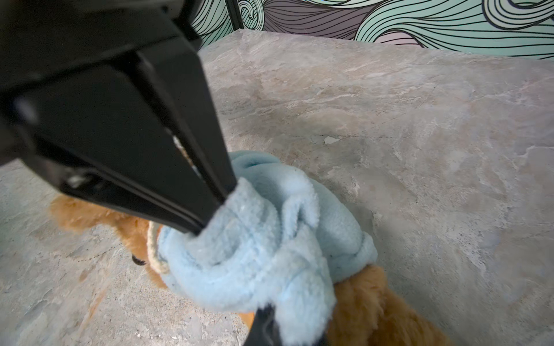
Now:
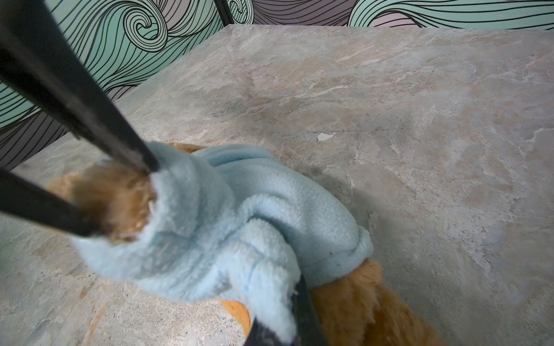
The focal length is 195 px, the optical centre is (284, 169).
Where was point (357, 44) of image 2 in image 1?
[364, 58]
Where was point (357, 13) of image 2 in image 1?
[364, 29]
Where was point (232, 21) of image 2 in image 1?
[242, 26]
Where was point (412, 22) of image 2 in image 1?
[415, 42]
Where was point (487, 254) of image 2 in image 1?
[482, 256]
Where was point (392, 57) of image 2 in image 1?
[397, 72]
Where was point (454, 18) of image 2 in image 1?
[455, 41]
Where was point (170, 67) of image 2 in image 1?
hidden
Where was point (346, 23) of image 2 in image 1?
[353, 38]
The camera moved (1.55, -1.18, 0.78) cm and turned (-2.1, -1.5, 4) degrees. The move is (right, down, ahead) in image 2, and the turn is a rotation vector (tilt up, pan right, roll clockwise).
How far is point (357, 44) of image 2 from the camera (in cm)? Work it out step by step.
Match in image 1: (364, 58)
Lens distortion: small, but non-square pixels can throw off triangulation
Estimated depth ≈ 38.6 cm
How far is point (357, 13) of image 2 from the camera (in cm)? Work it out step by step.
Match in image 1: (364, 29)
Lens distortion: small, but non-square pixels can throw off triangulation
Estimated depth ≈ 45.4 cm
